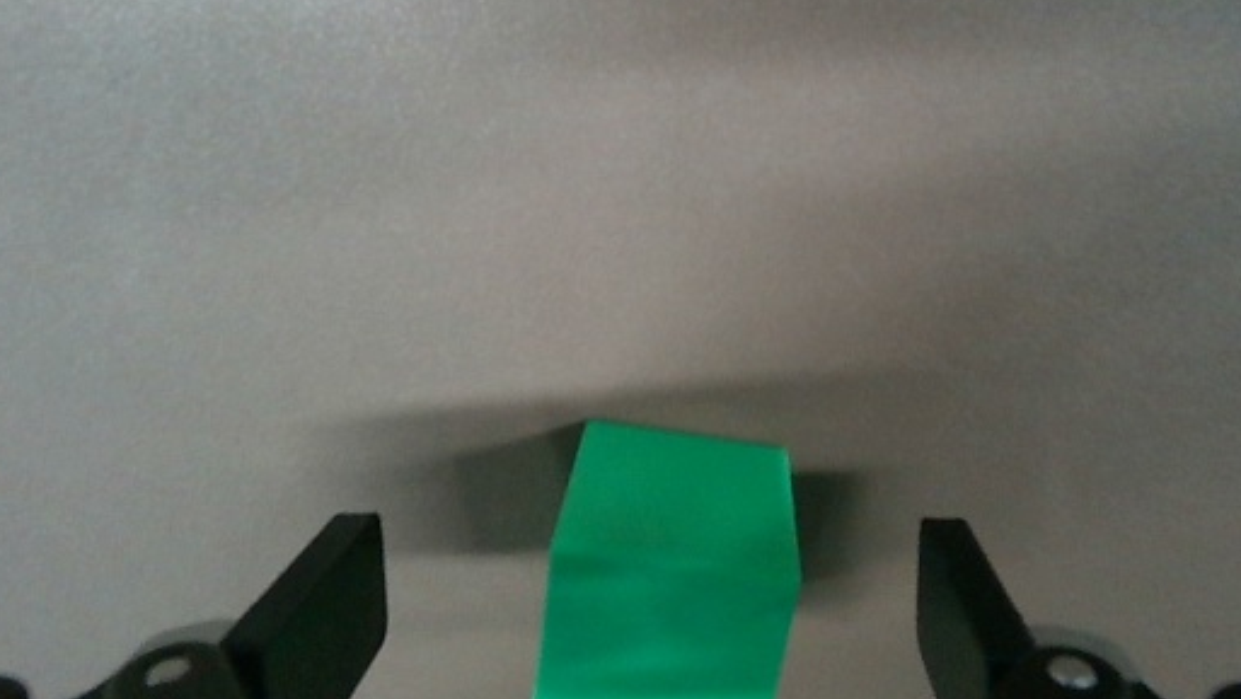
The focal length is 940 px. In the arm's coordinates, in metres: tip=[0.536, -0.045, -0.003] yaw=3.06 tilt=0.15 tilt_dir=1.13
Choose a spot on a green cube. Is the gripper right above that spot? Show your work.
Green cube: pixel (668, 622)
Spot straight below the gripper: (652, 580)
Offset right in the image ≈ 0.007 m
Offset up in the image ≈ 0.016 m (measured parallel to the ground, though from here the point appears below the landing spot)
Image right, in the arm's axes = (cos(yaw), sin(yaw)) = (cos(3.06), sin(3.06)) = (-0.997, 0.082)
Image up, in the arm's axes = (-sin(yaw), cos(yaw)) = (-0.082, -0.997)
Move = offset right * image right + offset up * image up = 0.007 * (-0.997, 0.082) + 0.016 * (-0.082, -0.997) = (-0.008, -0.015) m
New position = tip + move = (0.536, -0.045) + (-0.008, -0.015) = (0.528, -0.060) m
Length of the move = sqrt((-0.008)^2 + (-0.015)^2) = 0.017 m
Lined up (within 0.02 m)? 0.017 < 0.02, so yes
